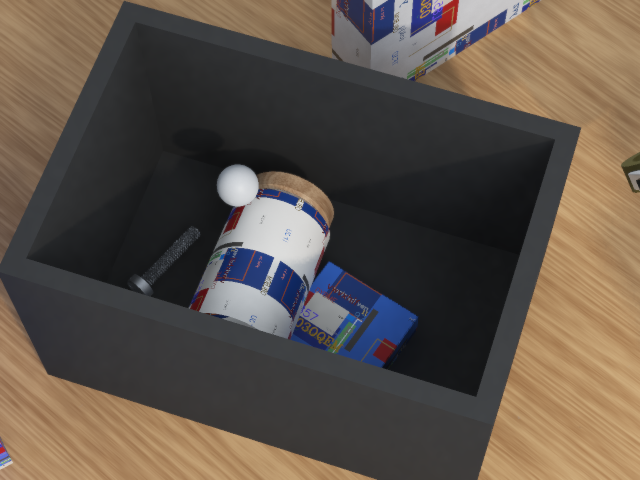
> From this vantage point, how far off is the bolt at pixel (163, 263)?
41.4 in
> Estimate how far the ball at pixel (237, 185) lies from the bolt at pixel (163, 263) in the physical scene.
4.0 in
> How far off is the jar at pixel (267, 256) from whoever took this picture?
38.3 in
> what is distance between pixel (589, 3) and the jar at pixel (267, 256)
14.2 in
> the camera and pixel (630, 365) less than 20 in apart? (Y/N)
N
